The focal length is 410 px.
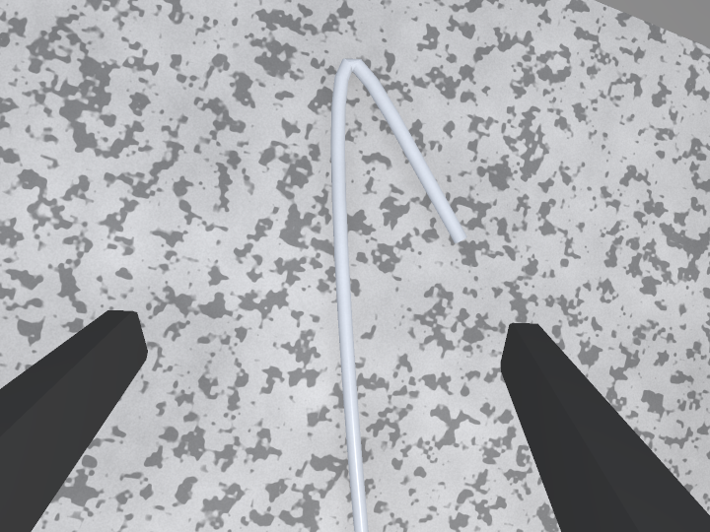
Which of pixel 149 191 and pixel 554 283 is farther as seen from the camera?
pixel 554 283

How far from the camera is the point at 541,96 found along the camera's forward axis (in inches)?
6.99

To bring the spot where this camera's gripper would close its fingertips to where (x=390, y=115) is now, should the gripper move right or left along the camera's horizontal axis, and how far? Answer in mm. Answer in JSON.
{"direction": "right", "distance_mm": 22}

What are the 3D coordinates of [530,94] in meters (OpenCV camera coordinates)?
(0.076, -0.075, 0.177)

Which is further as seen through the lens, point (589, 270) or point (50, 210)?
point (589, 270)

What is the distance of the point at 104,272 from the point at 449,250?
135 millimetres

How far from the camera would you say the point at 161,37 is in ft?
0.509

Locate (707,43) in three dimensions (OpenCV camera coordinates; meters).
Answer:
(0.888, -0.560, 1.023)

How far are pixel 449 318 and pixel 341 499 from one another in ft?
0.278

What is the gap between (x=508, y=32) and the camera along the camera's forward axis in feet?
0.576

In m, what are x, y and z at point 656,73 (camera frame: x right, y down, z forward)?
(0.138, -0.088, 0.186)

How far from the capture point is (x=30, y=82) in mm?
148

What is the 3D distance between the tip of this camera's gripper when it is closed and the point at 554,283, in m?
0.122

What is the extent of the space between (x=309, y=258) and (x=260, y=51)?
0.084 metres

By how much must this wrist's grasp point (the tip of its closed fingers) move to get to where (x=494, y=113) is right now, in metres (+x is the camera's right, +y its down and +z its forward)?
(0.068, -0.084, 0.072)

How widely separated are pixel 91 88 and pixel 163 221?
0.056m

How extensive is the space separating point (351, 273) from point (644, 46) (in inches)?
6.69

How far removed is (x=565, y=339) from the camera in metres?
0.177

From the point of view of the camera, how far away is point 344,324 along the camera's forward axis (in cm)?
15.8

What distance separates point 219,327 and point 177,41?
0.111m

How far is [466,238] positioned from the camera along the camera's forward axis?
0.563ft

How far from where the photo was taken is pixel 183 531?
154 mm

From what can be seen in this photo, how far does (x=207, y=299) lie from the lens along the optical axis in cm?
15.6

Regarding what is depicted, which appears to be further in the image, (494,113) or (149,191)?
(494,113)
